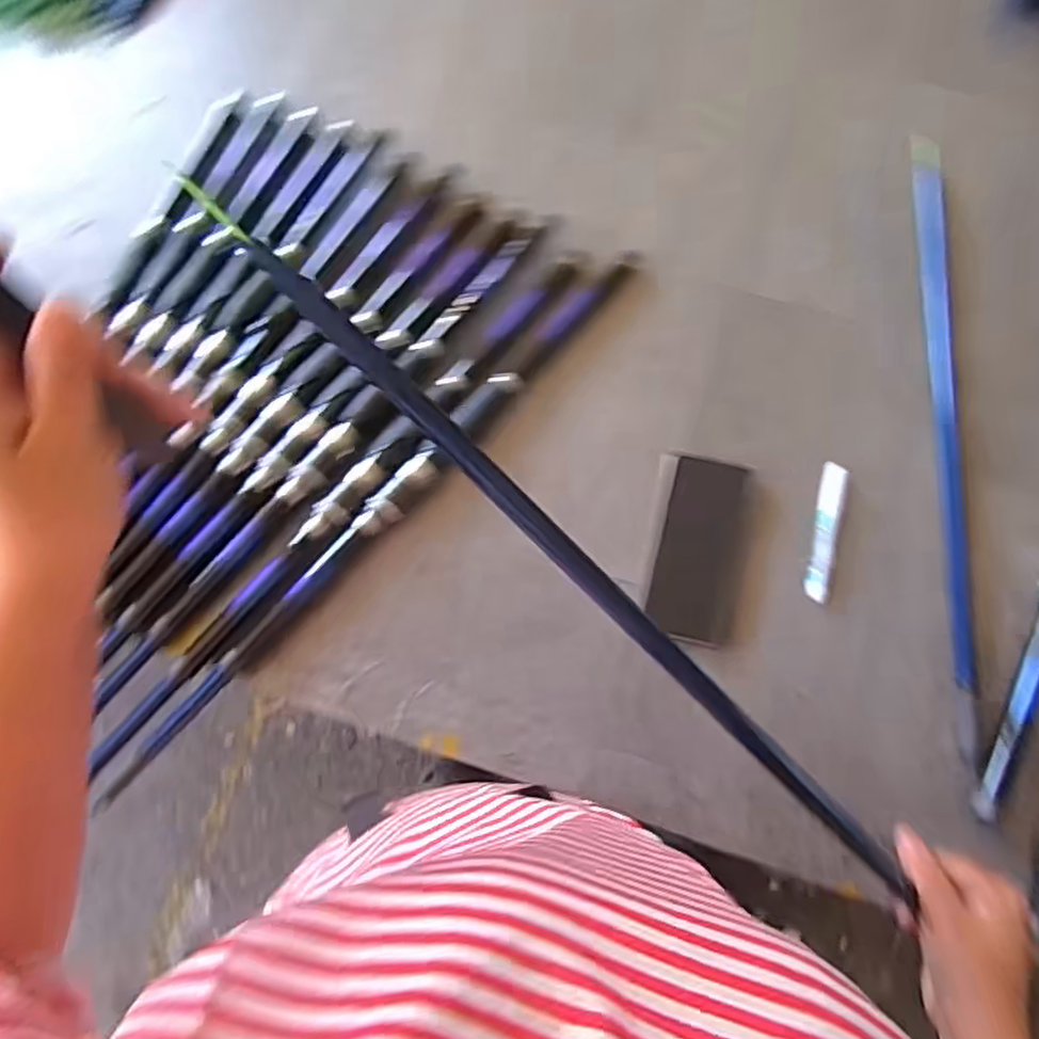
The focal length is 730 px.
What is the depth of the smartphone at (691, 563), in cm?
61.6
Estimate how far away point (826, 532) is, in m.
0.61
